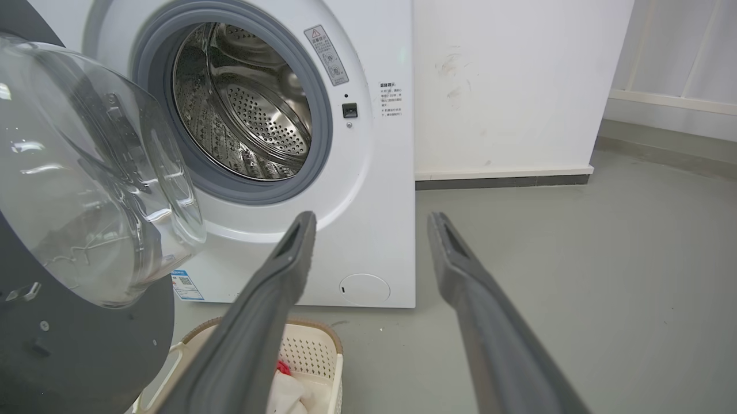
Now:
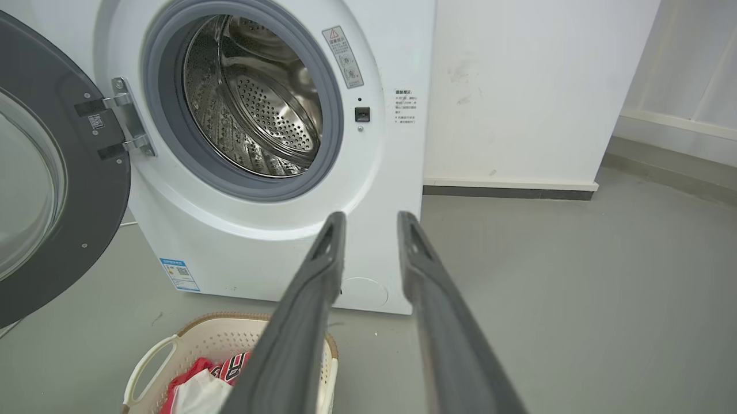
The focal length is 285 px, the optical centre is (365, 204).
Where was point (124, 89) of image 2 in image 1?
[116, 103]
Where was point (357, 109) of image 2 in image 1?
[344, 105]
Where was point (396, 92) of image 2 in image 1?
[380, 85]
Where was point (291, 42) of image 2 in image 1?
[275, 44]
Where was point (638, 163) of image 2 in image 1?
[631, 144]
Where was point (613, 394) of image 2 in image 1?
[621, 372]
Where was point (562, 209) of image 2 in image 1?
[559, 194]
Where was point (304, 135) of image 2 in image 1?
[297, 139]
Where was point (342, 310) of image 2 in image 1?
[345, 308]
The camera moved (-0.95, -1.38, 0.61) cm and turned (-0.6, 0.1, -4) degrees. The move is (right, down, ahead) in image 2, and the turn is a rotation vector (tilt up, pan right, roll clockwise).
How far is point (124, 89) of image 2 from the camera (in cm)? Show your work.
In image 1: (116, 103)
Lens distortion: small
Without the rotation = (116, 103) rotated by (0.6, -0.1, 4) degrees = (122, 82)
Disparity in y = 82 − 89 = -7 px, too small to triangulate
Depth ≈ 47.2 cm
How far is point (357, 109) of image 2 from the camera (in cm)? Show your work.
In image 1: (344, 105)
Lens distortion: small
Without the rotation = (344, 105) rotated by (0.6, -0.1, 4) degrees = (351, 100)
Disparity in y = 100 − 109 = -9 px, too small to triangulate
Depth ≈ 43.2 cm
